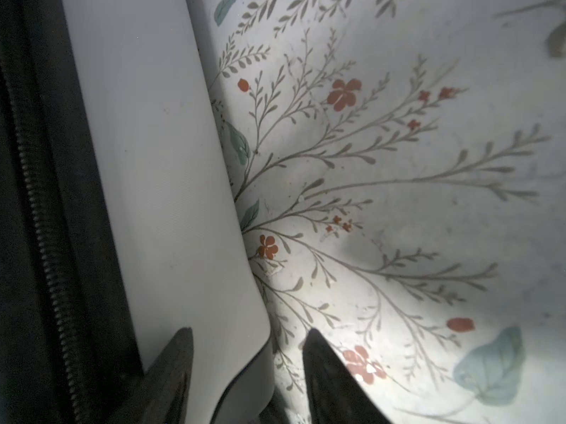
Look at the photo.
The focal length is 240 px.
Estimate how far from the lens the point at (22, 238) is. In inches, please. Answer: 2.4 in
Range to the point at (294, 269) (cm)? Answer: 14.5 cm
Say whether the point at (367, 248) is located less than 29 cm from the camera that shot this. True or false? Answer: True
